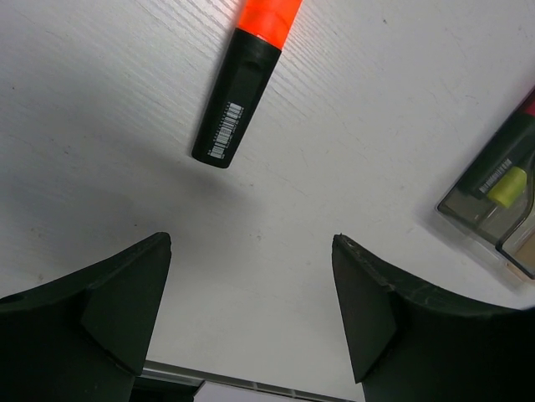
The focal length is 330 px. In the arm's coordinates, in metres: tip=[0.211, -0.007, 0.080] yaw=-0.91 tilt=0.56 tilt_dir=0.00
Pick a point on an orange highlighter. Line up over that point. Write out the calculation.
Orange highlighter: at (243, 79)
Where the gripper would land: (213, 184)
Gap right in the picture ≈ 0.017 m
Gap up in the picture ≈ 0.064 m
Picture right, in the arm's axes = (cos(yaw), sin(yaw)) = (cos(-0.91), sin(-0.91)) = (0.614, -0.790)
Picture up, in the arm's axes = (-sin(yaw), cos(yaw)) = (0.790, 0.614)
Move = gap right × picture right + gap up × picture up = 0.017 × (0.614, -0.790) + 0.064 × (0.790, 0.614) = (0.061, 0.026) m
New position = tip + move = (0.211, -0.007) + (0.061, 0.026) = (0.272, 0.019) m
Distance to move = √(0.061² + 0.026²) = 0.066 m
Already lined up (within 0.02 m)? 0.066 ≥ 0.02, so no
